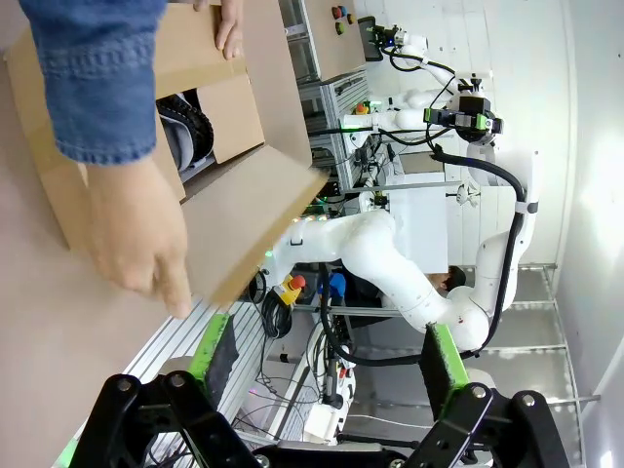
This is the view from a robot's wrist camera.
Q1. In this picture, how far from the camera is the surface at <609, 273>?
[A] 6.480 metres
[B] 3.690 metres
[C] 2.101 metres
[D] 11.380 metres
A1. [C] 2.101 metres

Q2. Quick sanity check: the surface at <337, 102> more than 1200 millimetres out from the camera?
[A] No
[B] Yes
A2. [B] Yes

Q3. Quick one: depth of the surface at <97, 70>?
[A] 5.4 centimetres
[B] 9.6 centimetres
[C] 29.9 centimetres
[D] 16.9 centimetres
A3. [D] 16.9 centimetres

